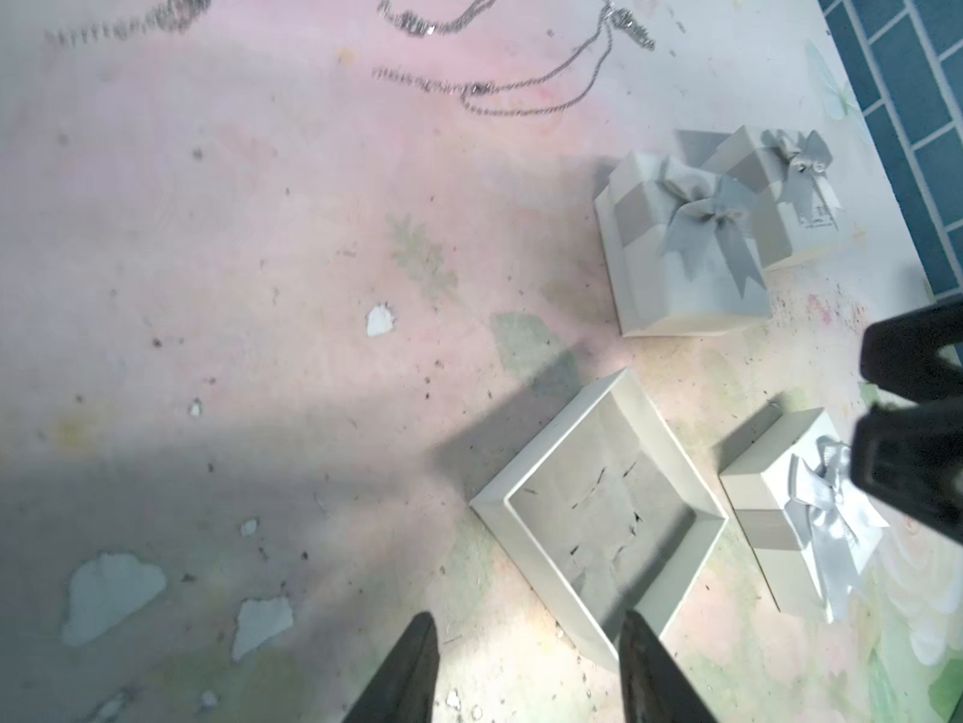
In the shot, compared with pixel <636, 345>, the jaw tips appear lower.
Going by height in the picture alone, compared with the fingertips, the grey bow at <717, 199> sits higher.
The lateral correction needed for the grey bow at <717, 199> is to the right.
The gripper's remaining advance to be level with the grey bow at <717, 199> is 5.6 inches.
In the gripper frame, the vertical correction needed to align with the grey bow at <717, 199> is 3.0 inches up.
